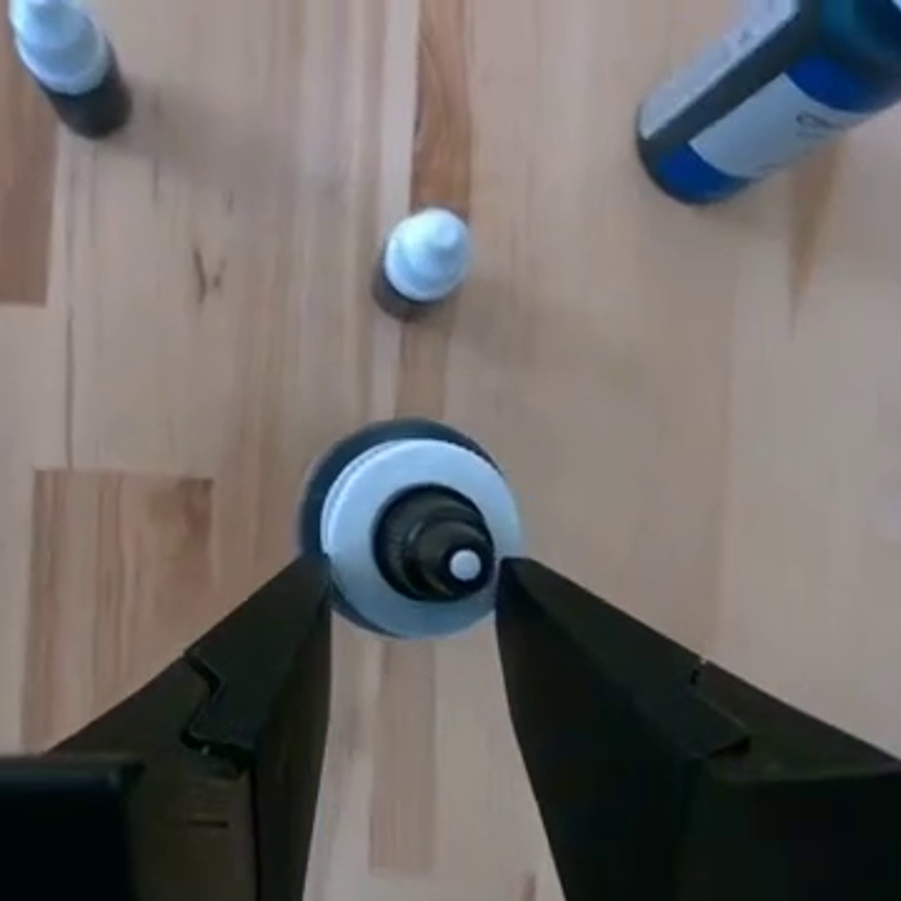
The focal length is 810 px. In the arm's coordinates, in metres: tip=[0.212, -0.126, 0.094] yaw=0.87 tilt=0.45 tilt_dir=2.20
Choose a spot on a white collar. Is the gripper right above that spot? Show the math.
White collar: at (351, 531)
Going straight down, the gripper lands at: (428, 600)
Error right in the picture ≈ -0.010 m
Error up in the picture ≈ 0.010 m
Picture right, in the arm's axes = (cos(yaw), sin(yaw)) = (cos(0.87), sin(0.87)) = (0.645, 0.764)
Picture up, in the arm's axes = (-sin(yaw), cos(yaw)) = (-0.764, 0.645)
Move = error right · picture right + error up · picture up = -0.010 · (0.645, 0.764) + 0.010 · (-0.764, 0.645) = (-0.014, -0.001) m
Target = tip + move = (0.212, -0.126) + (-0.014, -0.001) = (0.198, -0.127) m
Distance to move = √((-0.014)² + (-0.001)²) = 0.014 m
Lined up (within 0.02 m)? 0.014 < 0.02, so yes
